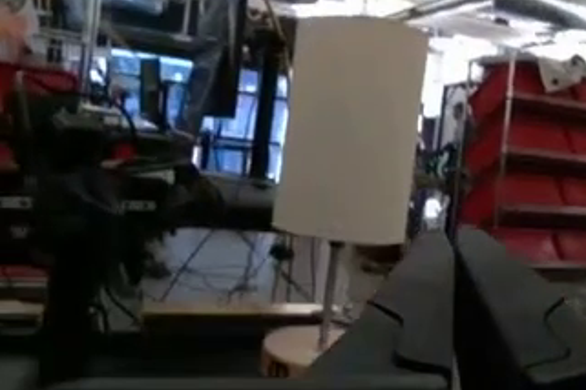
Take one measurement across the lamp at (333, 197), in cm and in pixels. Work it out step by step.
True span ≈ 15.5 cm
Endpoints: (276, 190), (408, 207)
Span in the image = √((408 − 276)² + (207 − 190)²) = 133 px
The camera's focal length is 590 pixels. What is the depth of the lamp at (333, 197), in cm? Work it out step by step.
Depth = focal length × true span / span in the image = 590 × 15.5 / 133 = 68.8 cm
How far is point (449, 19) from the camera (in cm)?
492.0
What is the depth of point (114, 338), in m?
0.717
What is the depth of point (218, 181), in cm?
127.0
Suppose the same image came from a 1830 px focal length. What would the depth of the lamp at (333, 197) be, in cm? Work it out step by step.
Depth = focal length × true span / span in the image = 1830 × 15.5 / 133 = 213.3 cm
